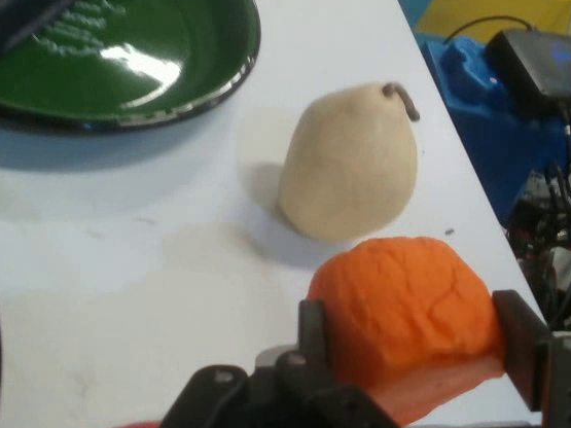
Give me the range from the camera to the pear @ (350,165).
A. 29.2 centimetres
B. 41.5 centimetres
A
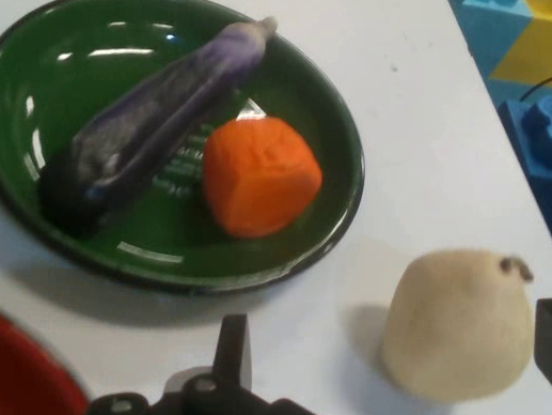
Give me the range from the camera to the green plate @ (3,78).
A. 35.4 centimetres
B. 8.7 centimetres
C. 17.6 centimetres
A
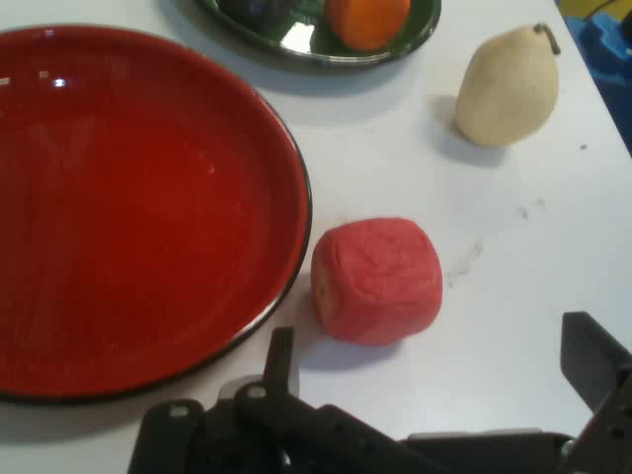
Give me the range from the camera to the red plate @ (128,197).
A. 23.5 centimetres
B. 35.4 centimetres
B
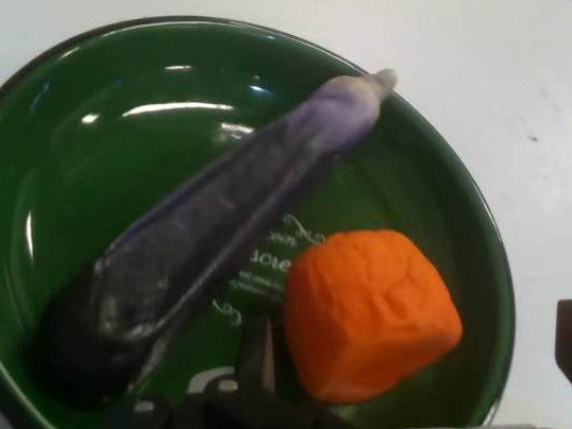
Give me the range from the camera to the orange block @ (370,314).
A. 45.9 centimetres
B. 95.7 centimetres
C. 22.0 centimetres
C
